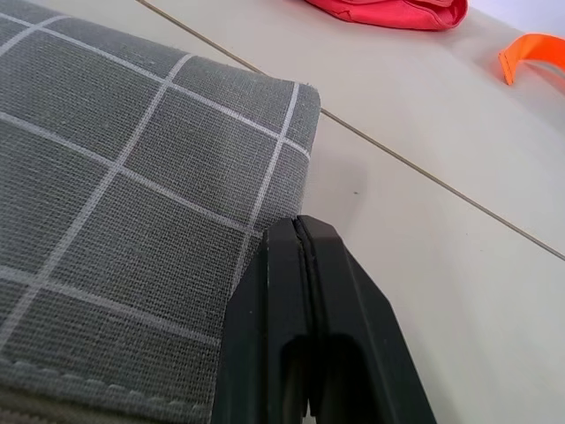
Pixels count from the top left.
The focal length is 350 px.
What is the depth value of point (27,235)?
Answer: 0.072 metres
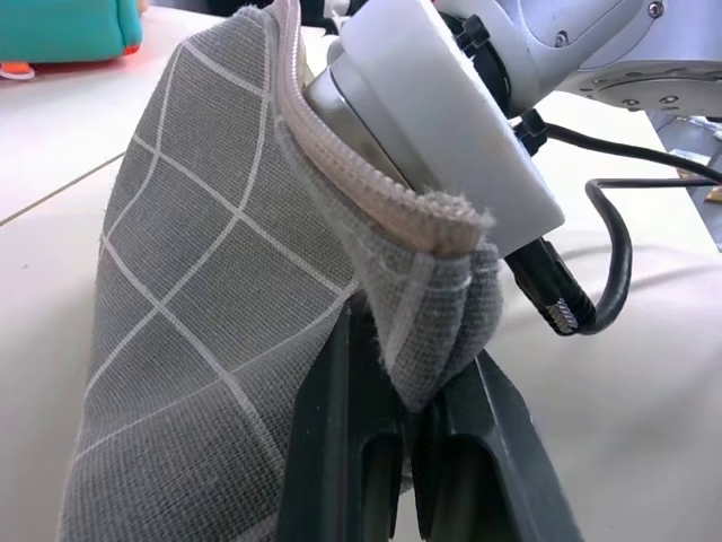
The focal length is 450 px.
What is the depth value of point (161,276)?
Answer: 0.125 metres
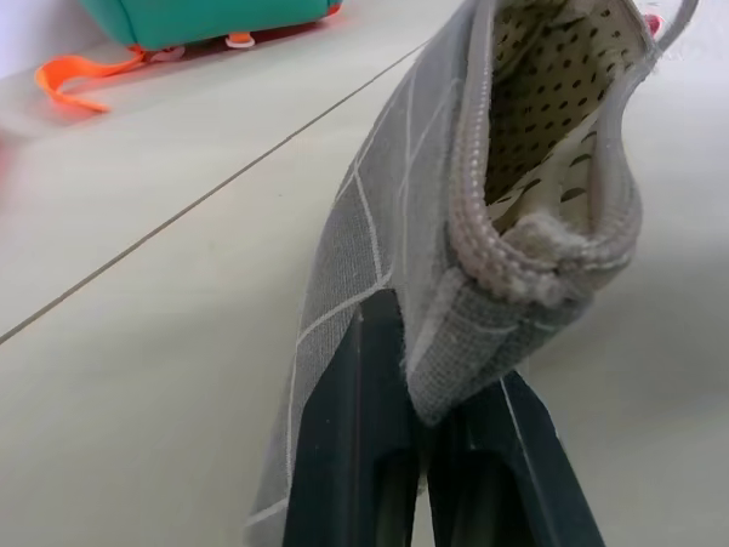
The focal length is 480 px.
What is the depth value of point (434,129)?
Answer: 0.080 metres
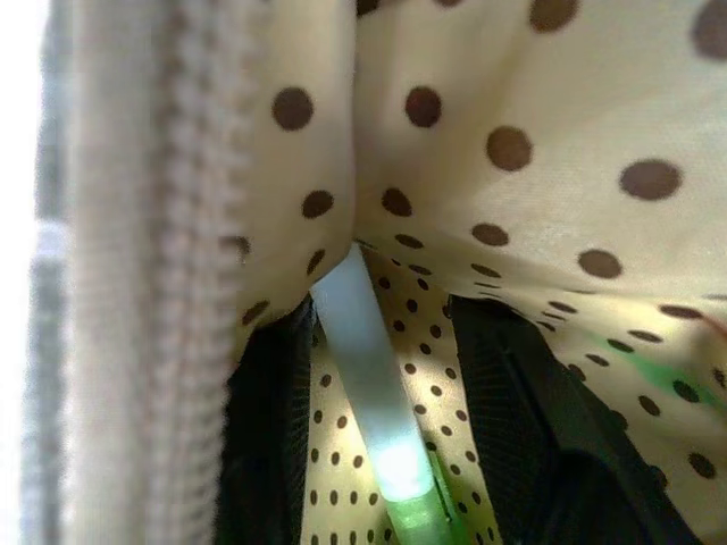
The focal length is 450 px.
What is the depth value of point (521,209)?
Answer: 0.053 metres
